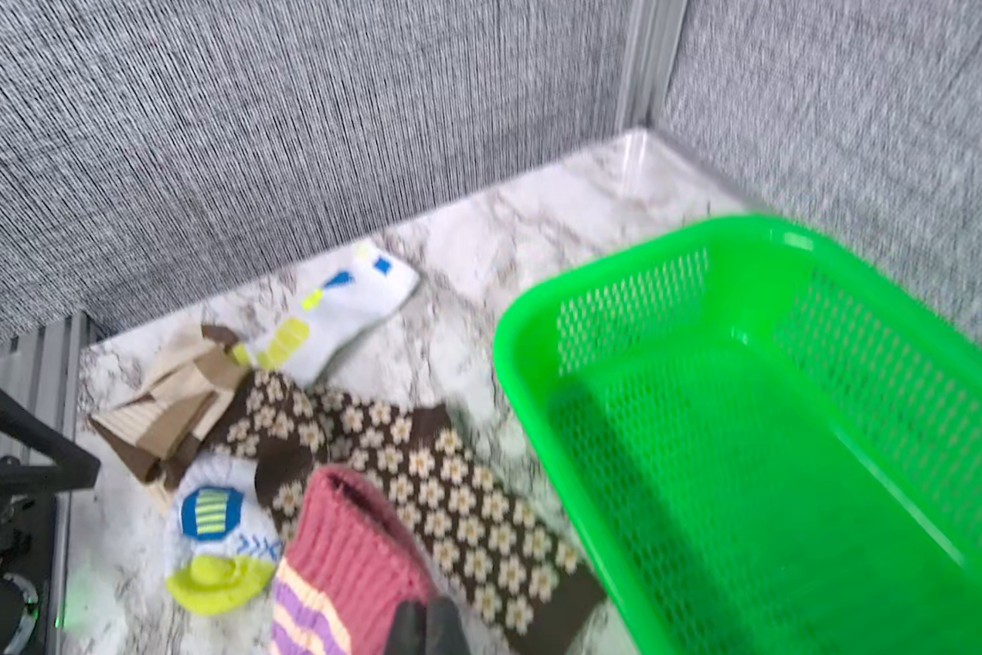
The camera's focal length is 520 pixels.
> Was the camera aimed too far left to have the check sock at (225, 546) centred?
No
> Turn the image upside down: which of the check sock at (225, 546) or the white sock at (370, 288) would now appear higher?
The check sock
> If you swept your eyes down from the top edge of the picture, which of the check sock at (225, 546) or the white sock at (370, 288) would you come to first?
The white sock
